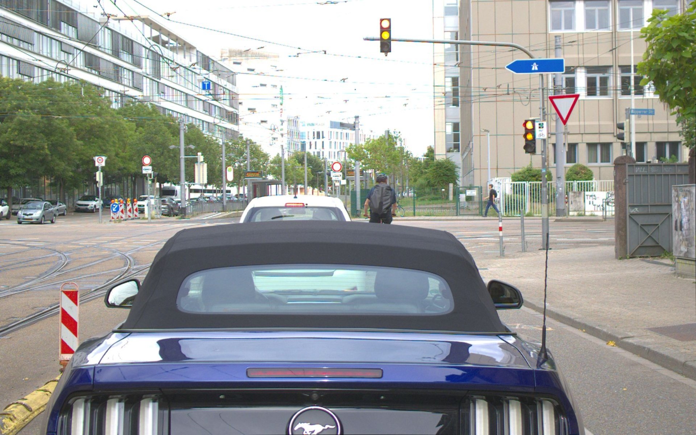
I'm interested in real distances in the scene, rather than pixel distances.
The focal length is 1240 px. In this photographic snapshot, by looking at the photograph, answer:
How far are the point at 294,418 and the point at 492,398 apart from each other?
23.1 inches

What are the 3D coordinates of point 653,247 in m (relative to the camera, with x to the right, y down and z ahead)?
(5.81, 0.64, 23.41)

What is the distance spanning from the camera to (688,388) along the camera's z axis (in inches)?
390

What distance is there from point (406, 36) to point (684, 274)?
1211 centimetres

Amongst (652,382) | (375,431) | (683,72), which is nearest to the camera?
(375,431)

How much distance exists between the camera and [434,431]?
11.8 feet

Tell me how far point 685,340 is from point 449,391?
9.05 metres

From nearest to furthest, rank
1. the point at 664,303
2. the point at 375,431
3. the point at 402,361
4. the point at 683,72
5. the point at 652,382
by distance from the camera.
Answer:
the point at 375,431
the point at 402,361
the point at 652,382
the point at 664,303
the point at 683,72

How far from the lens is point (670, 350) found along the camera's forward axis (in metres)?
11.6

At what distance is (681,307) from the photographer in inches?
592

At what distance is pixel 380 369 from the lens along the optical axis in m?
3.85

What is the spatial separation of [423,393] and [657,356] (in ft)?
27.6

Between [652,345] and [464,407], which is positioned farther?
[652,345]

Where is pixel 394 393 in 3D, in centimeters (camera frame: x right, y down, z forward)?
(14, 51, 356)

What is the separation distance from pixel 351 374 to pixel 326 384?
212 millimetres

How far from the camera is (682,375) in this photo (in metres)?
10.7

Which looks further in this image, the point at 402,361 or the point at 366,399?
the point at 402,361

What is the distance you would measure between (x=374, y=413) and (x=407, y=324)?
0.98m

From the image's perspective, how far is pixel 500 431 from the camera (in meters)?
3.69

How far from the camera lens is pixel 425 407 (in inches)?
141

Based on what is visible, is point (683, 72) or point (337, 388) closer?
point (337, 388)

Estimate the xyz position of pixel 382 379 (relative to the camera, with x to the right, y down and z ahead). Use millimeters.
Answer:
(111, 495, 3720)

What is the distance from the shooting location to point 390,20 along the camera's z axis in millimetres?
29224
